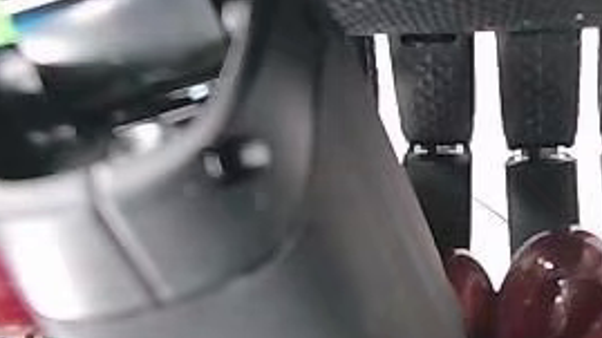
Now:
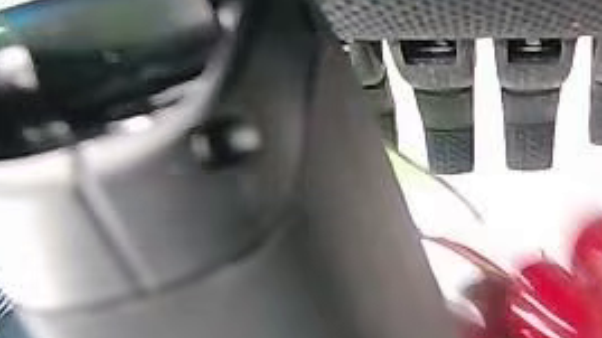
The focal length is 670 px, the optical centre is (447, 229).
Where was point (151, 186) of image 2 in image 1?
moved
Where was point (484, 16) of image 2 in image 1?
on the gripper
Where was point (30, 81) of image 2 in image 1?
on the gripper
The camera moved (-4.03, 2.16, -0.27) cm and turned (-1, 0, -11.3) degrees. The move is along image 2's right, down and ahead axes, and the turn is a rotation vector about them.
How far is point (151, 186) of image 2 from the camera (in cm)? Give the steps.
In image 1: it moved, so can't triangulate
Depth by eye: about 5.1 cm
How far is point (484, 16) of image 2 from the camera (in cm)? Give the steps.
In image 1: it moves with the camera, so can't triangulate
Depth by eye: about 8.1 cm
